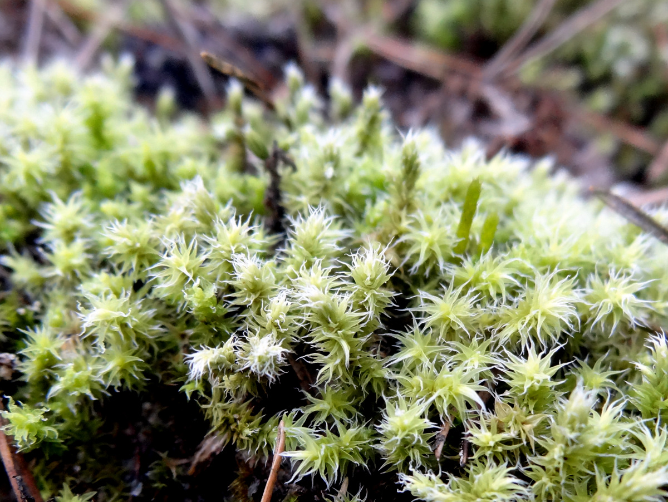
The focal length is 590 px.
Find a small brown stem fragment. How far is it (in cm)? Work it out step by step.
Position in the image: (275, 189)
Opposite edges: (274, 233), (277, 143)
Size in the image = √((277 - 274)² + (233 - 143)²) = 90 px
Actual size ≈ 1.3 cm
Depth = focal length · actual size / size in the image = 590 · 1.3 / 90 = 8.5 cm
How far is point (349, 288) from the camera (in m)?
0.072
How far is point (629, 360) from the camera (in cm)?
7.4
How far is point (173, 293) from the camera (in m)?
0.074
